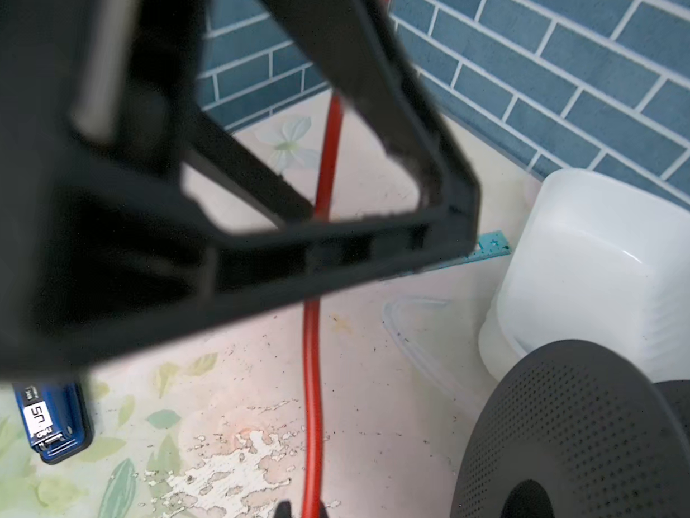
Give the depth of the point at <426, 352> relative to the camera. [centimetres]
36.4 centimeters, roughly.

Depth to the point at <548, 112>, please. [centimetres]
Close to 53.2 centimeters.

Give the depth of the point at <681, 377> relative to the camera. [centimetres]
Depth: 34.1 centimeters.

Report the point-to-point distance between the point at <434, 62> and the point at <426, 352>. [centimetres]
~43.5 centimeters

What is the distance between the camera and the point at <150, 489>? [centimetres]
Roughly 25.7 centimeters.

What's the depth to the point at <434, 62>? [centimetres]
61.7 centimeters from the camera.

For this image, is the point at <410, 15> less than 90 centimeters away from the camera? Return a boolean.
True

